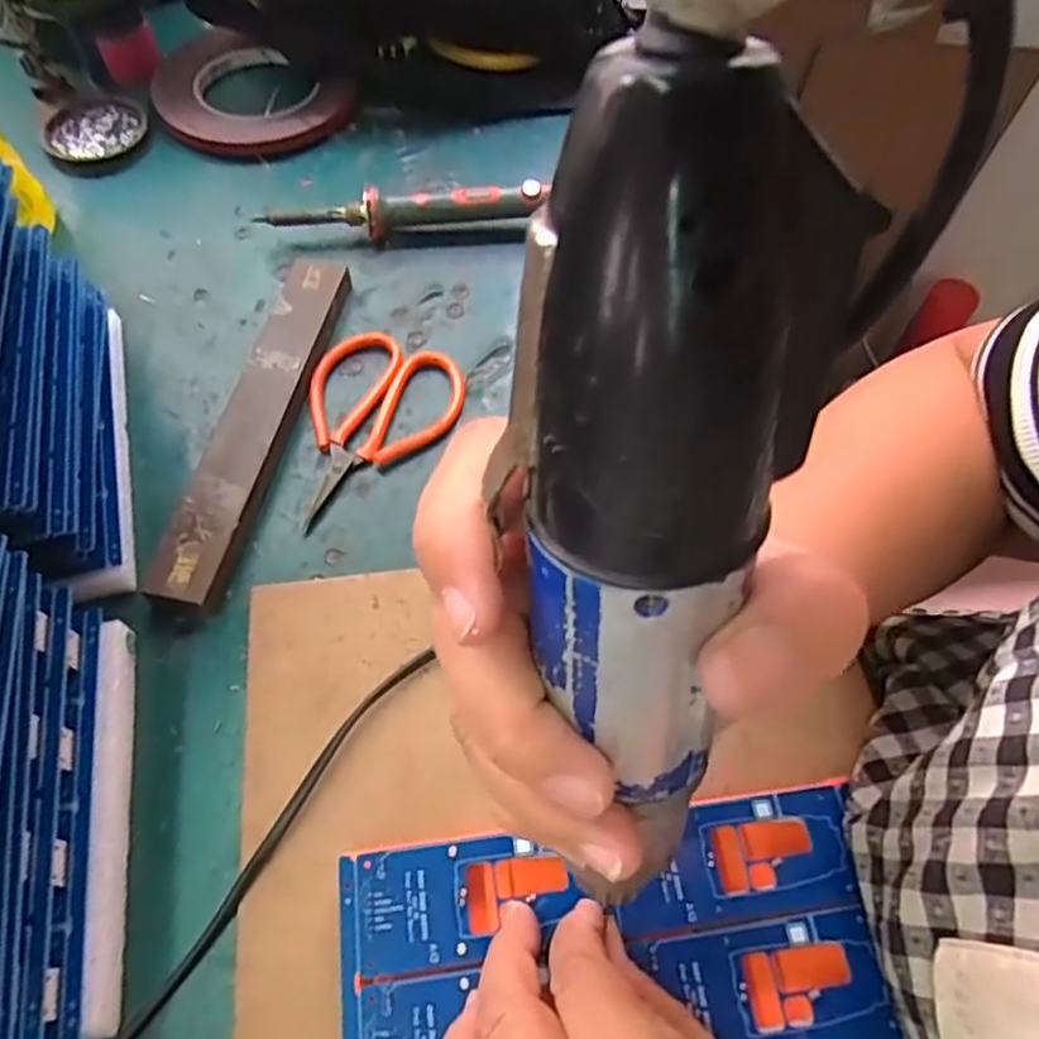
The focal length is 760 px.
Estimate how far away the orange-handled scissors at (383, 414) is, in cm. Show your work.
Edge pixels: (304, 517), (464, 402)
Real size across the line of sight ≈ 10.0 cm
Size in pixels = √((464 − 304)² + (517 − 402)²) = 197 px
Distance from the camera = focal length × real size ÷ size in pixels = 760 × 10.0 ÷ 197 = 38.6 cm
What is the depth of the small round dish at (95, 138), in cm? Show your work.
Edge pixels: (41, 133), (148, 133)
Real size across the line of sight ≈ 7.0 cm
Size in pixels = 148 − 41 = 107 px
Distance from the camera = focal length × real size ÷ size in pixels = 760 × 7.0 ÷ 107 = 49.7 cm
